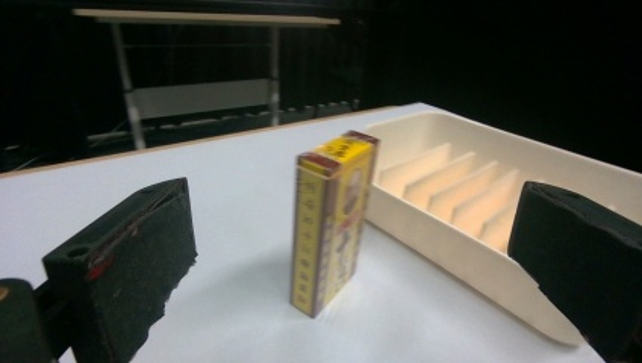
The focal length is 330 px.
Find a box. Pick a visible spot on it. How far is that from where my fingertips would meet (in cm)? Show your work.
Where the fingertips would meet: at (349, 203), depth ≈ 11.4 cm
Box: at (335, 168), depth ≈ 17.8 cm
Ahead = object depth − fingertip depth = 17.8 − 11.4 = 6.4 cm
Right of the fingertips ≈ -0.2 cm
Down from the fingertips ≈ -1.5 cm
Total distance = √(ahead² + right² + down²) = √(6.4² + (-0.2)² + (-1.5)²) = 6.6 cm
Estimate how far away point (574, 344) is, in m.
0.215
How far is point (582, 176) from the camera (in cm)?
29.2
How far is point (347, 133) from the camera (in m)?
0.218
